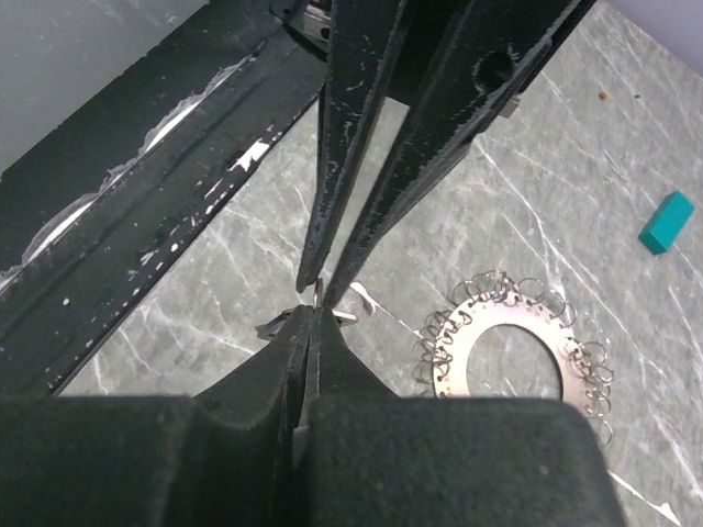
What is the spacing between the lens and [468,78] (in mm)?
110

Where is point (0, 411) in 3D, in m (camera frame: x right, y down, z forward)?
(-0.025, 0.010, 0.032)

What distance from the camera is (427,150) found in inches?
4.72

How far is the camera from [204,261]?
1.068 ft

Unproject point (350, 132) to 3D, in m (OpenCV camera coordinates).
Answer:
(0.000, -0.033, 0.121)

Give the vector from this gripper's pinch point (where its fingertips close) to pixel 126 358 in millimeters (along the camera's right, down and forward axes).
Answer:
(-128, 41, 142)

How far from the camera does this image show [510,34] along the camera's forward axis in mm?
104

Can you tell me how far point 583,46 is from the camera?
0.543 meters

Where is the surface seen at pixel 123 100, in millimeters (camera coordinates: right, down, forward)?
(-166, -119, 337)

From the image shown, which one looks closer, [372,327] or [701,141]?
[372,327]

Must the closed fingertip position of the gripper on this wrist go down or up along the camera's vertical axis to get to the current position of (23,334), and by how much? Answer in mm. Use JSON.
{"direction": "down", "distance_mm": 24}

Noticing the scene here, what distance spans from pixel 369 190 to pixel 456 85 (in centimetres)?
3.5

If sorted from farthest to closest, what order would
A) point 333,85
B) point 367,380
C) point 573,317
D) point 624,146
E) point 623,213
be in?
1. point 624,146
2. point 623,213
3. point 573,317
4. point 333,85
5. point 367,380

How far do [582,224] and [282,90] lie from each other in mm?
300

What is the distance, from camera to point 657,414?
0.412m

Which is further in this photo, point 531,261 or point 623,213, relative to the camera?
point 623,213

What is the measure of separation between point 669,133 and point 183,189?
1.724 feet

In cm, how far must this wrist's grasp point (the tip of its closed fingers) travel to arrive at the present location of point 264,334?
17.6

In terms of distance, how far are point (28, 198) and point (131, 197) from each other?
0.062m

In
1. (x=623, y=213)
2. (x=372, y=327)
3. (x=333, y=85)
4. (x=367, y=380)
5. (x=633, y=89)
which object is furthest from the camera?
(x=633, y=89)

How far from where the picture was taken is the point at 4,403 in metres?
0.033

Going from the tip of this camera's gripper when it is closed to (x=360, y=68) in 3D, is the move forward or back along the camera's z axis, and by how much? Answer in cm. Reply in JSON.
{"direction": "back", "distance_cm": 3.5}

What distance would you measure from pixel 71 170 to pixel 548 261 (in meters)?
0.384

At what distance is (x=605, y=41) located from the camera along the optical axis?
56.0cm

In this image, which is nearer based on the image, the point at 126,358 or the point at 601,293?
the point at 126,358

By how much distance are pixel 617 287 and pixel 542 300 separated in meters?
0.088

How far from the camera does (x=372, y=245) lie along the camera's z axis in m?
0.139
